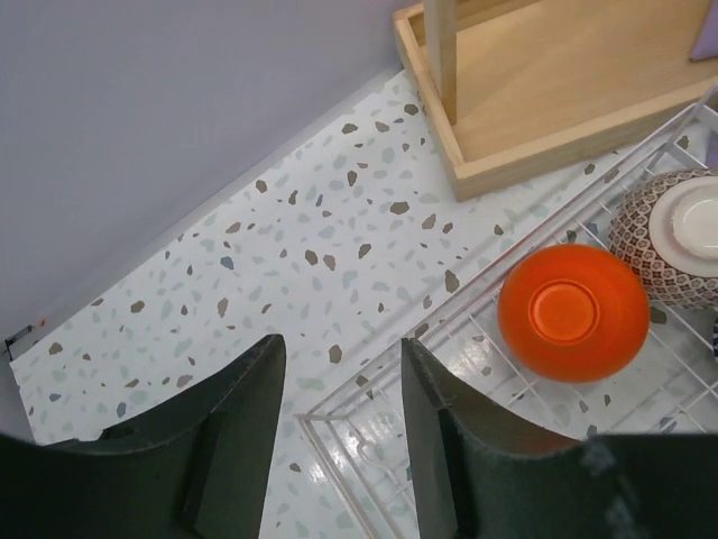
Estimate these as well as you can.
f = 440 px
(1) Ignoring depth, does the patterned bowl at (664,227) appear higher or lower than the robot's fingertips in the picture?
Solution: higher
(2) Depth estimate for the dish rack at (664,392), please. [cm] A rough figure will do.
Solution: about 38 cm
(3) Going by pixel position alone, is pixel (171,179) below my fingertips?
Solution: no
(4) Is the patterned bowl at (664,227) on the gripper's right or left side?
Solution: right
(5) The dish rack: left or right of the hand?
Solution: right
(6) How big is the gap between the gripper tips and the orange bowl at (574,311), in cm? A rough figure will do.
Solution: about 22 cm
